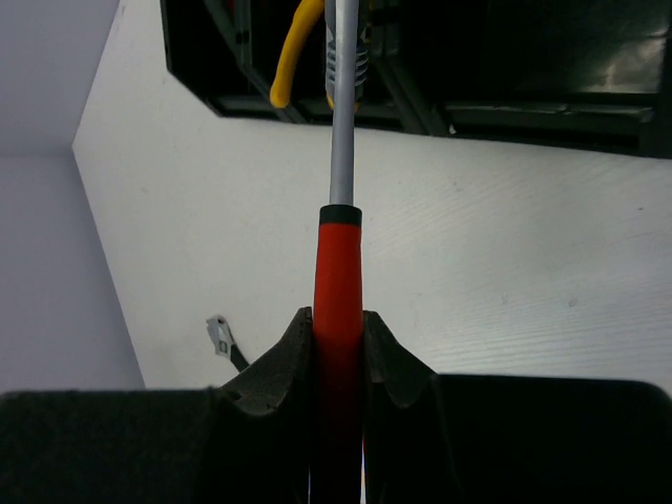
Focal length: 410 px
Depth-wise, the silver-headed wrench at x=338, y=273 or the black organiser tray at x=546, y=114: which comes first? the silver-headed wrench
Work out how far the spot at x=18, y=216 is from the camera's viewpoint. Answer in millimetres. approx. 818 mm
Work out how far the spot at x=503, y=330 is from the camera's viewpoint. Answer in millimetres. approx. 263 mm
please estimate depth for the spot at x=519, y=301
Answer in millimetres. approx. 252 mm
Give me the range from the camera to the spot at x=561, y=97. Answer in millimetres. approx. 214 mm
